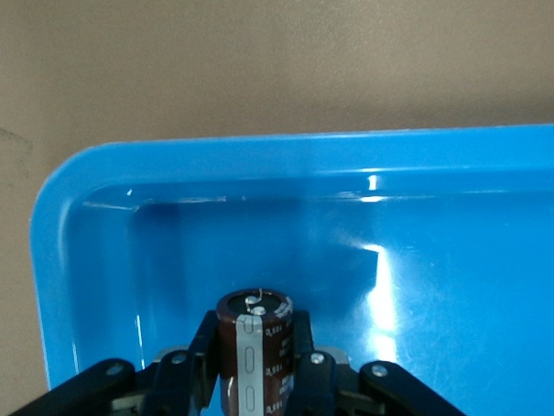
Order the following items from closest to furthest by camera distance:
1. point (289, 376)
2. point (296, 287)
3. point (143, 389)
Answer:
point (143, 389) → point (289, 376) → point (296, 287)

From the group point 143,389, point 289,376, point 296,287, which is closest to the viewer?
point 143,389

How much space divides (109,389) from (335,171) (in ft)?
0.311

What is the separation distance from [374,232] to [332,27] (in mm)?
85

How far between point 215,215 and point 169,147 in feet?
0.137

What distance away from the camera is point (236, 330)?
12.2 centimetres

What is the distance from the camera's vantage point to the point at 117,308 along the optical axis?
0.149 meters

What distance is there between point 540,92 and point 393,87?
2.28 inches

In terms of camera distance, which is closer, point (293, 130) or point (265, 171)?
point (265, 171)

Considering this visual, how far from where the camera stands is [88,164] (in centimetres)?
12.1

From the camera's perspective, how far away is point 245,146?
0.117 metres

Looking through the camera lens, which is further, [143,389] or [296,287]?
[296,287]

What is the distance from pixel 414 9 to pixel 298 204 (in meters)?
0.090

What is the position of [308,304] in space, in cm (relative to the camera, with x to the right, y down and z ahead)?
(1.4, 4.2, 15.4)

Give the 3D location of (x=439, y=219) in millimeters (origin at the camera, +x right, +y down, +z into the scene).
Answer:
(67, 5, 146)

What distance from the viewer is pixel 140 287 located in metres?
0.157

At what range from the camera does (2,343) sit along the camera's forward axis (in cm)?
16.8

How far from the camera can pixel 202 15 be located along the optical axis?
14.4 cm

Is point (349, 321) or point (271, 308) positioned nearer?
point (271, 308)

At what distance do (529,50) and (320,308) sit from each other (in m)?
0.133

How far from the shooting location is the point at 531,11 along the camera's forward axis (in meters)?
0.136

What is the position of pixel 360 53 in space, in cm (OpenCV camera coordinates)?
(3.3, -6.2, 14.2)

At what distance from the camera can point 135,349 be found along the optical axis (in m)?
0.158
